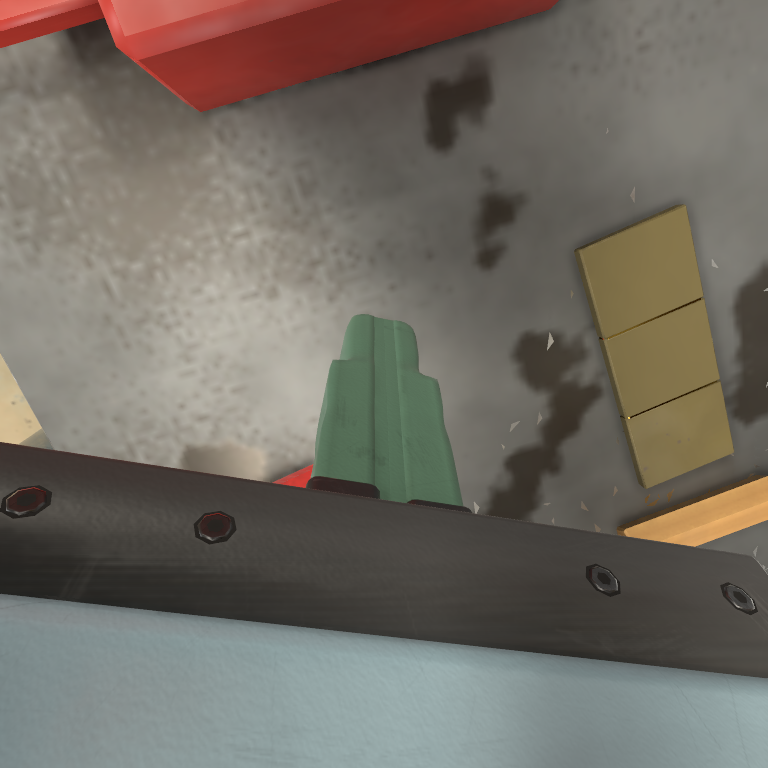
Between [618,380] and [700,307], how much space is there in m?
0.060

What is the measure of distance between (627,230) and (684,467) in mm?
155

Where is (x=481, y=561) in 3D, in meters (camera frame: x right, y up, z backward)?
(0.013, -0.023, -0.063)

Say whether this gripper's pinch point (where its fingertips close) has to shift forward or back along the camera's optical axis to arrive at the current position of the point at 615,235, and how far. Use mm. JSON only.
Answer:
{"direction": "forward", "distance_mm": 107}

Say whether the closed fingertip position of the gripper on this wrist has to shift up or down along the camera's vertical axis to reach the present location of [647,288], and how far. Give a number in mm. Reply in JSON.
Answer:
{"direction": "up", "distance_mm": 41}

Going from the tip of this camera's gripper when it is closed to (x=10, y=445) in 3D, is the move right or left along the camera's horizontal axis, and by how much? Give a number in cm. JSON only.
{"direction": "left", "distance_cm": 4.4}

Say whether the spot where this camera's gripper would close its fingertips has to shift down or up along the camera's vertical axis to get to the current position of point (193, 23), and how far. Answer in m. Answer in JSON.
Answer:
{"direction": "up", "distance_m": 0.100}

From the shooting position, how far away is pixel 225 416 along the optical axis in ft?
0.914

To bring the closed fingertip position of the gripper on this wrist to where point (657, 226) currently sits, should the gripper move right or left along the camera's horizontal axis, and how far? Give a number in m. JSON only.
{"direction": "right", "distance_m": 0.148}

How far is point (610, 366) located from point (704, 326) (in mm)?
57

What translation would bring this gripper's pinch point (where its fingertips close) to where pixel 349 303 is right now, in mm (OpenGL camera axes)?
(-16, 32, -113)

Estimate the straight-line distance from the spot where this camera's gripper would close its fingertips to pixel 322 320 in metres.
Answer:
0.121

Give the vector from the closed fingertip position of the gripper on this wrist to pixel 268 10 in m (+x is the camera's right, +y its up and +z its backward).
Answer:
(-0.034, 0.106, -0.001)

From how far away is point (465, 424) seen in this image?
294 mm

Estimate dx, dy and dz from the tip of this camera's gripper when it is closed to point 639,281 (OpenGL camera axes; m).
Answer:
(0.143, 0.044, -0.115)

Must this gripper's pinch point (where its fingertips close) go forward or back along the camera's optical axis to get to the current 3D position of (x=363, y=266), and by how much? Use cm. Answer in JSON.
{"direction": "forward", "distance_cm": 10.8}

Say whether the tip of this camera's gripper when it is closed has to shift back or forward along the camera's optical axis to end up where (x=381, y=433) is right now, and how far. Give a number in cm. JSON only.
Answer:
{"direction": "back", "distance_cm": 5.2}

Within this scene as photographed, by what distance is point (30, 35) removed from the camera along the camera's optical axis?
0.176 metres

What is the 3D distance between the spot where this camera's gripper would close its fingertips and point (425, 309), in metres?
0.124

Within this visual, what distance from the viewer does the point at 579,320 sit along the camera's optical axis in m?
0.280
